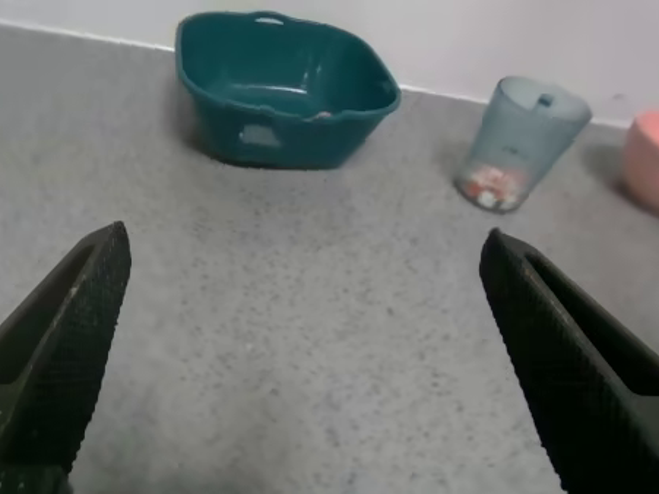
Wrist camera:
For the teal tub at (290, 82) and the cup at (536, 116), which is farther from the camera? Format: JSON
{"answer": "teal tub"}
Let's figure out how wide the cup at (536, 116) is. Report lengths in cm. Format: JSON
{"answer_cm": 7.5}
How far is the teal tub at (290, 82) located from the cup at (536, 116)? Report lengths in cm. Format: JSON
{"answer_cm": 27.0}
Figure out the length of the cup at (536, 116). Report lengths in cm. Format: JSON
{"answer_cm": 14.0}
